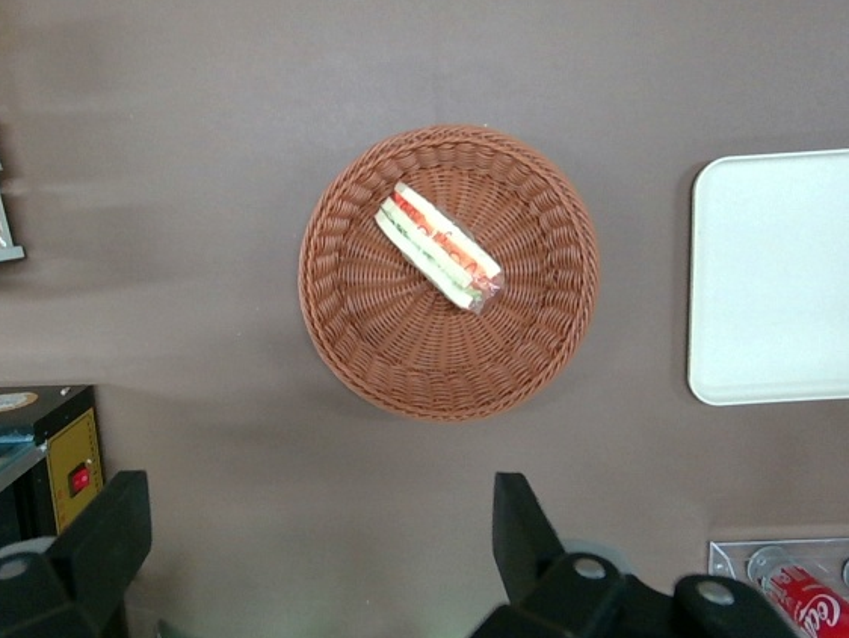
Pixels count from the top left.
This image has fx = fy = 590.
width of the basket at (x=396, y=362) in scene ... 28.9 cm.
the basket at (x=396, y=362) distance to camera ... 63.0 cm.
